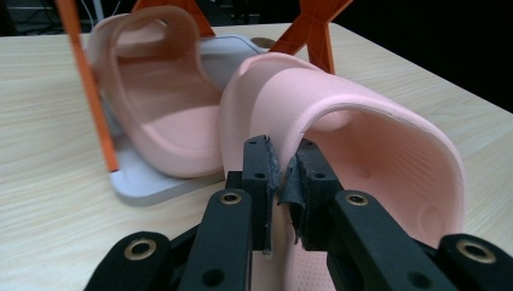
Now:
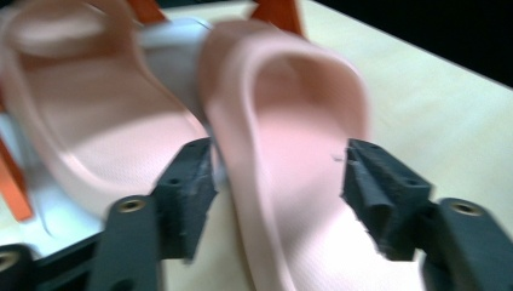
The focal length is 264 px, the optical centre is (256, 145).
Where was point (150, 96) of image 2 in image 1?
[205, 92]
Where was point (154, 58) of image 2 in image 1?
[203, 65]
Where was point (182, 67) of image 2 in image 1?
[225, 73]
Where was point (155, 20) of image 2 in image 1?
[207, 35]
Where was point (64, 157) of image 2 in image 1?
[146, 128]
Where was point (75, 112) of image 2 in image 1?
[152, 98]
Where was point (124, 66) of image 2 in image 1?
[184, 68]
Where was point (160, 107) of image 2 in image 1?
[213, 100]
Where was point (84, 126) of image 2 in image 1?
[159, 108]
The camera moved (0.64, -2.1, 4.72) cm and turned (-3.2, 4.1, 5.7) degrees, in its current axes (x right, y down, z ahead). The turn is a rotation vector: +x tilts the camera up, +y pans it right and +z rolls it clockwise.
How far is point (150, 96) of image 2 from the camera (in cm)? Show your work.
In image 1: (205, 92)
Lens distortion: small
With the camera's turn undone = (205, 92) rotated by (3.2, -4.1, -5.7) degrees = (178, 82)
Disparity in x = 178 - 150 = 28 px
Pixels from centre = 178 - 256 = -78 px
Depth = (focal length × move right - pixels from centre × move ahead) / disparity = (264 × 0.64 - (-78) × 4.72) / 28 = (168.96 - (-368.16)) / 28 = 537.12 / 28 = 19.2 cm
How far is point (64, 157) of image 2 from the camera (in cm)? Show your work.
In image 1: (146, 128)
Lens distortion: small
With the camera's turn undone = (146, 128) rotated by (3.2, -4.1, -5.7) degrees = (121, 125)
Disparity in x = 121 - 64 = 57 px
Pixels from centre = 121 - 256 = -135 px
Depth = (focal length × move right - pixels from centre × move ahead) / disparity = (264 × 0.64 - (-135) × 4.72) / 57 = (168.96 - (-637.2)) / 57 = 806.16 / 57 = 14.1 cm
